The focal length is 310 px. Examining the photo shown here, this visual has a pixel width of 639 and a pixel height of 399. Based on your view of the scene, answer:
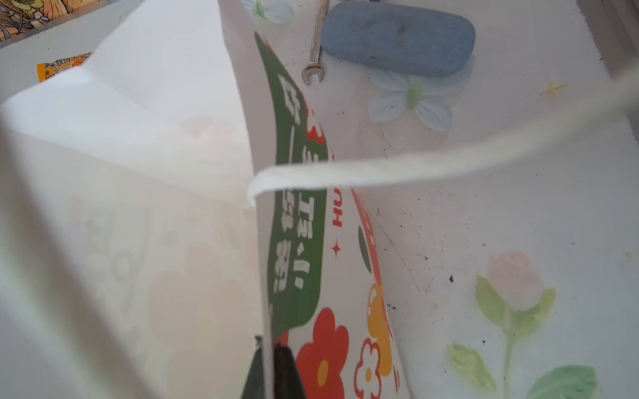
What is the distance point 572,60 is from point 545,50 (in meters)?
0.024

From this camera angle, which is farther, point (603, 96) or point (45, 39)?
point (45, 39)

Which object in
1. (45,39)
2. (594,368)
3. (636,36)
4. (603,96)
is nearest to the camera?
(594,368)

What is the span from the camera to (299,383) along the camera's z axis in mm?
75

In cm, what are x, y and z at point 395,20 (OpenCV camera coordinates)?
(7.7, -17.7, 34.2)

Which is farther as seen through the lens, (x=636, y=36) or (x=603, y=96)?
(x=636, y=36)

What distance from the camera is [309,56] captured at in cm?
39.2

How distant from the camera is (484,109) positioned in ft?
1.131

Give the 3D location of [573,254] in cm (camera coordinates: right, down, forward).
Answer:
(21.3, 4.3, 30.7)

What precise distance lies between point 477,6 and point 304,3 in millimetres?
202

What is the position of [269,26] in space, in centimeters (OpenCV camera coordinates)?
(-6.9, -22.0, 41.4)

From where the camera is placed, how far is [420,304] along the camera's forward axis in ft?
1.033

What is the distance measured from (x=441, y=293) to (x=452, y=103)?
181 mm

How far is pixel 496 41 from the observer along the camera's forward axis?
358 millimetres

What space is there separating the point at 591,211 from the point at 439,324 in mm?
159

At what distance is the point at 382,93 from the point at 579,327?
0.855 ft

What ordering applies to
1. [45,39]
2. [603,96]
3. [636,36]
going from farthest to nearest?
[45,39]
[636,36]
[603,96]

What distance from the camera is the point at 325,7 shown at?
1.316 feet

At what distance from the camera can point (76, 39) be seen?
482 mm

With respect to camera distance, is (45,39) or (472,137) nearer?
(472,137)

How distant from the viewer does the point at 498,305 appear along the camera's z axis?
0.307 meters

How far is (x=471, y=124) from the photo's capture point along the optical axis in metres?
0.344
